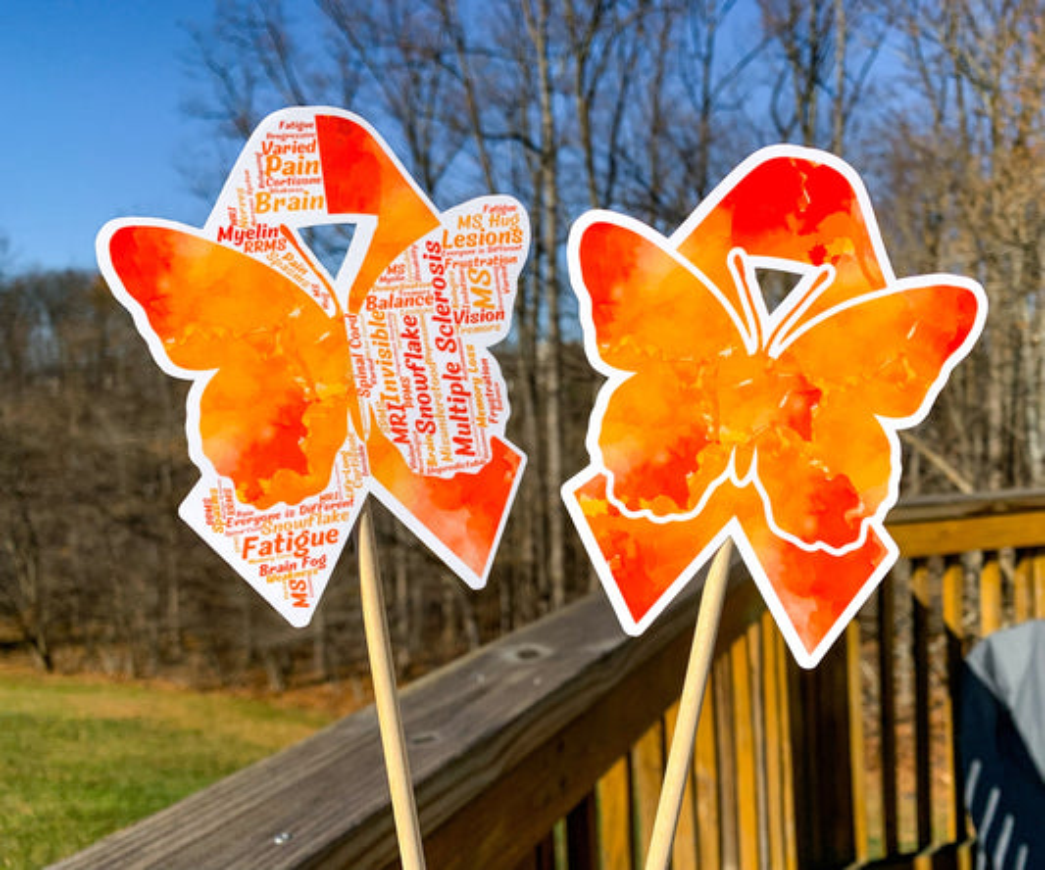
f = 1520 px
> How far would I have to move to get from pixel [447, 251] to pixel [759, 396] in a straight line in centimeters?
7cm
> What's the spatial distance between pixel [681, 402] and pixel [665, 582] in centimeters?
4cm
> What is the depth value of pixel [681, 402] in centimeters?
30cm
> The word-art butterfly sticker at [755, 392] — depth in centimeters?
30cm
